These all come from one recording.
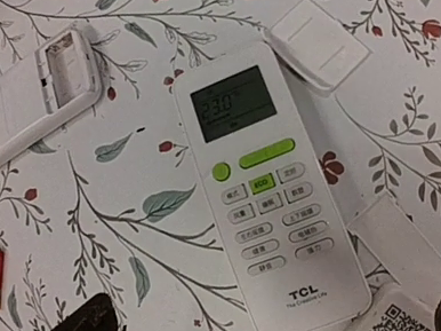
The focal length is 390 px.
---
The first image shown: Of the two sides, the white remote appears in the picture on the right.
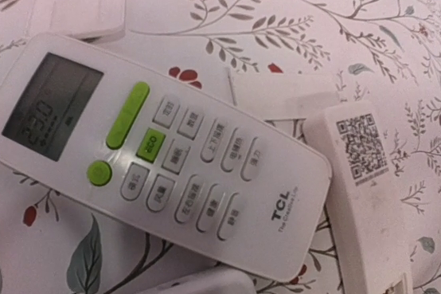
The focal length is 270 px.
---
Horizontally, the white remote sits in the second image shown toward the left.
